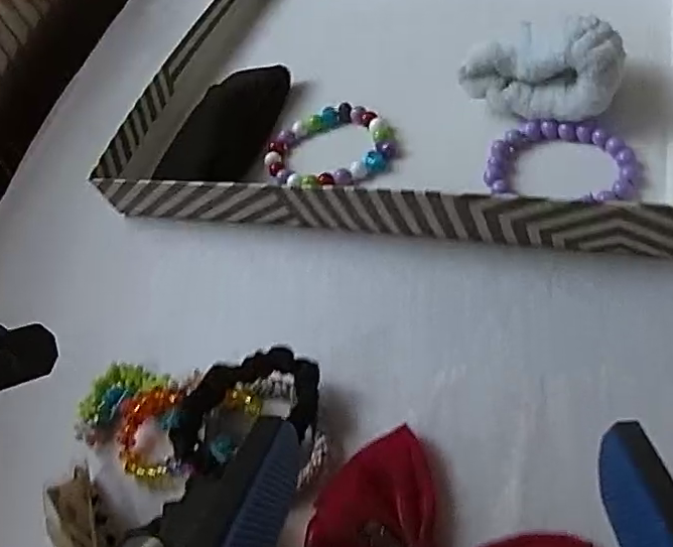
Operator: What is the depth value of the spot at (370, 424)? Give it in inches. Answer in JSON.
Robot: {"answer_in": 9.6}
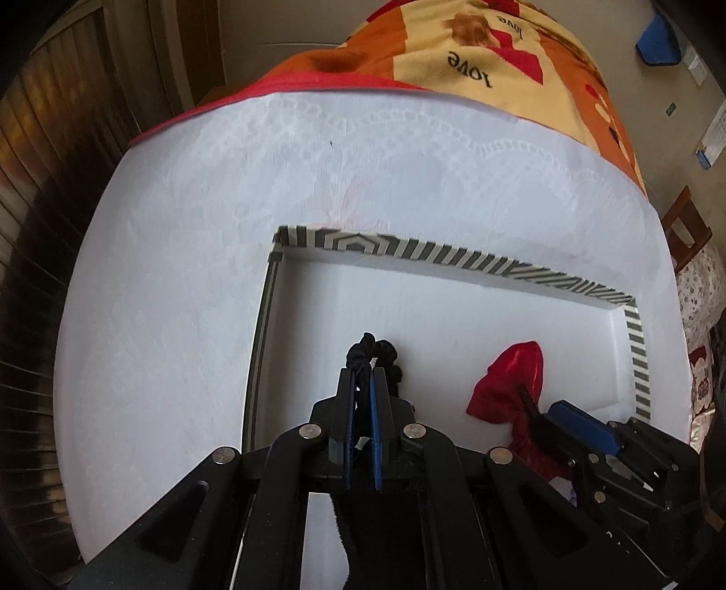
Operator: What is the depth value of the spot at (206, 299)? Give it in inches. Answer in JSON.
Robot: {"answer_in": 6.0}
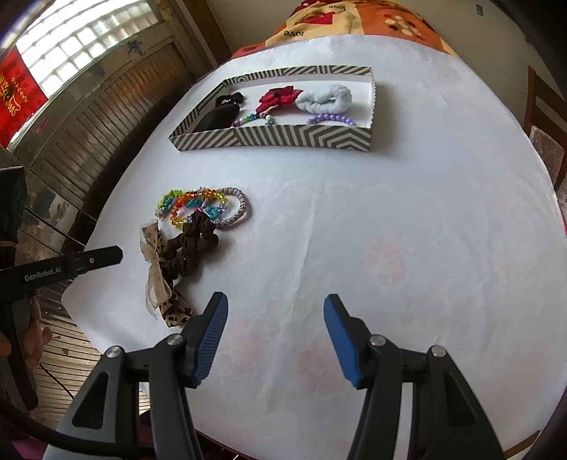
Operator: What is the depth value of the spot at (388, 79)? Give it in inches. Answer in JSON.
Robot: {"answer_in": 11.5}
